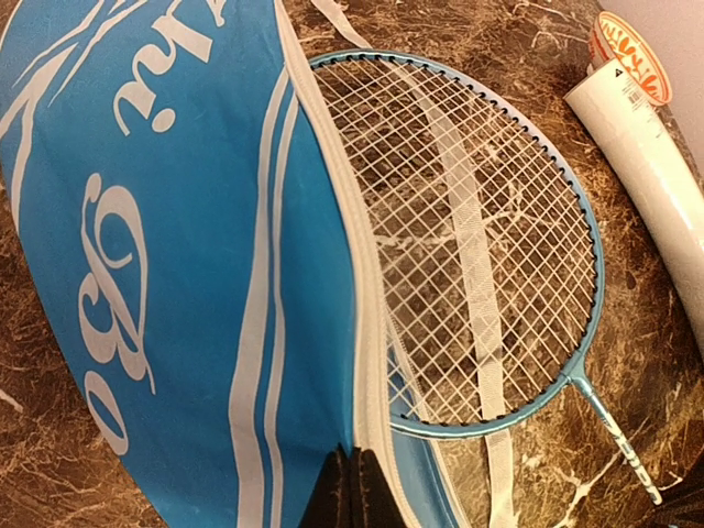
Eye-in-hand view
- Need to know the nearer one: point column 480, row 77 or point column 387, row 244. Use a full sentence.
- Between point column 480, row 77 and point column 387, row 244, the one that comes first in depth is point column 387, row 244.
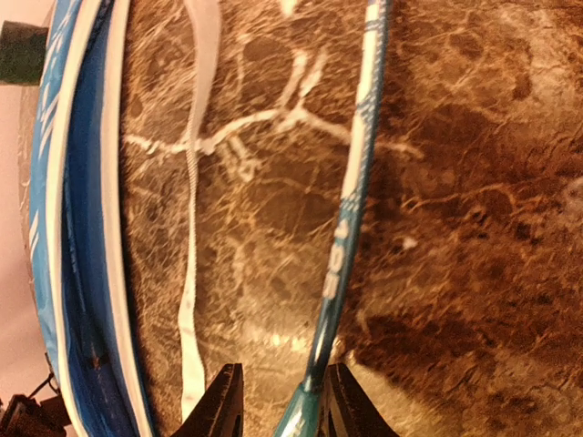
- Need to know the nearer one: point column 383, row 405 or point column 505, row 323. Use a full sentence.
- Between point column 383, row 405 and point column 505, row 323, the one that comes first in depth is point column 505, row 323.
